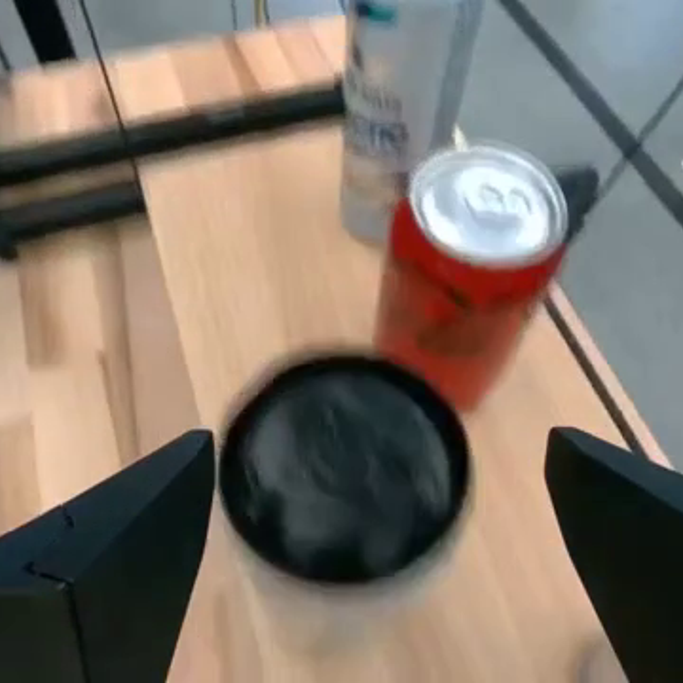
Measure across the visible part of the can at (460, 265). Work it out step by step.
True span ≈ 5.9 cm
Endpoints: (392, 231), (538, 304)
Span in the image = sqrt((538 - 392)^2 + (304 - 231)^2) = 163 px
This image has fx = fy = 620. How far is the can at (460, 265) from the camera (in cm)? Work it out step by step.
Distance = focal length * true span / span in the image = 620 * 5.9 / 163 = 22.4 cm
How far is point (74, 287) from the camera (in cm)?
39.7
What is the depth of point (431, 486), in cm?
13.1
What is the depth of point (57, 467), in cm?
33.6
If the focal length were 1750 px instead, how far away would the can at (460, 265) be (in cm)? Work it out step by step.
Distance = focal length * true span / span in the image = 1750 * 5.9 / 163 = 63.3 cm
